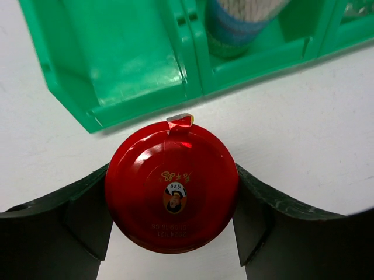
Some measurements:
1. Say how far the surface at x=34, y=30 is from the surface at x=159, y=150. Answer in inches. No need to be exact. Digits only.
6
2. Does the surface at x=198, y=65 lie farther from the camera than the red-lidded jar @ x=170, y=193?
yes
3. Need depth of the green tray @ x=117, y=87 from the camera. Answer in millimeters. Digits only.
256
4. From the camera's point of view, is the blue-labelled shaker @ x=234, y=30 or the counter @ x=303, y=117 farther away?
counter
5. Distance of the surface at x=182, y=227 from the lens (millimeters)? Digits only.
110
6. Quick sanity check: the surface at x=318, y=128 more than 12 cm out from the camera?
yes
